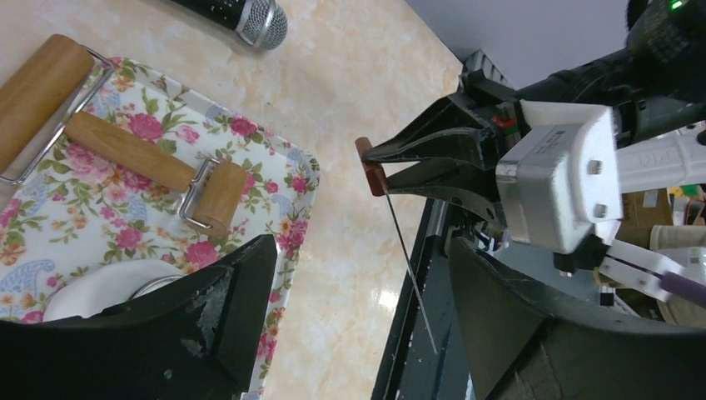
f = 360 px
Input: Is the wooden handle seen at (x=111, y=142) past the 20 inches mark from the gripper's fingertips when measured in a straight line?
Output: no
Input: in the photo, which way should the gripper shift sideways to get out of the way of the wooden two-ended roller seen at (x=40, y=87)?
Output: right
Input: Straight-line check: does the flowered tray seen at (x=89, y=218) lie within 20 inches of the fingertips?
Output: yes
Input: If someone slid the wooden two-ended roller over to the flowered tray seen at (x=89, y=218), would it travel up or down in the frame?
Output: down
